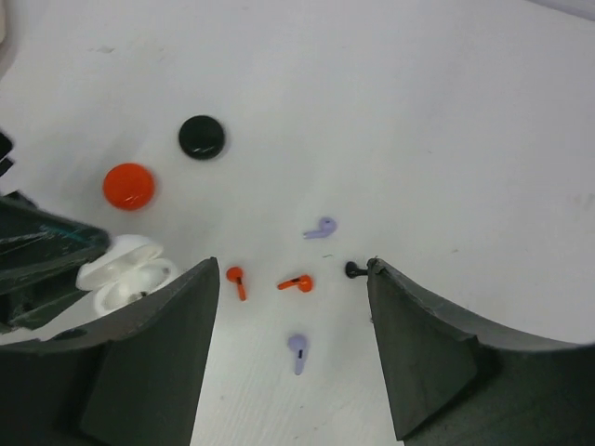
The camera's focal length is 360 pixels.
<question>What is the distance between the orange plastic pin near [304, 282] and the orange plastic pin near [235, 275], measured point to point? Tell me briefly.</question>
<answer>About 2.5 inches.</answer>
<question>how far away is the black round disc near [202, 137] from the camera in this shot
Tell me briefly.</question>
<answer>The depth is 14.5 inches.</answer>
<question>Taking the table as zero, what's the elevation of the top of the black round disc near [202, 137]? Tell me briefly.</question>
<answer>Its top is 0.7 inches up.</answer>
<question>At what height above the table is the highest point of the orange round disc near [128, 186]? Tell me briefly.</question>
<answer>Its top is 0.7 inches up.</answer>
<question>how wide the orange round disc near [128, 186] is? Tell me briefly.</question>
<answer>Probably around 1.9 inches.</answer>
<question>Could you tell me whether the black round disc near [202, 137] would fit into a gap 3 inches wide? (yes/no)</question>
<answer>Yes.</answer>
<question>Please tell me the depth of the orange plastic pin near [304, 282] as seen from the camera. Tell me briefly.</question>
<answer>I'd say 13.2 inches.</answer>
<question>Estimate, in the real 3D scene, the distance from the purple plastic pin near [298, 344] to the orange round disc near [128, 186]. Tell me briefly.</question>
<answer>Around 8.8 inches.</answer>
